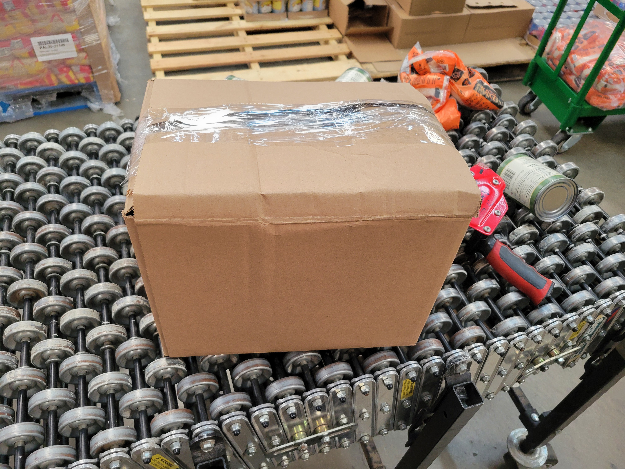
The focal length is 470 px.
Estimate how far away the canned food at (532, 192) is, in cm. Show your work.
Opposite edges: (498, 168), (571, 208)
True size ≈ 14.1 cm
Size in the image = √((571 − 498)² + (208 − 168)²) = 83 px
Distance = focal length × true size ÷ size in the image = 470 × 14.1 ÷ 83 = 79.8 cm
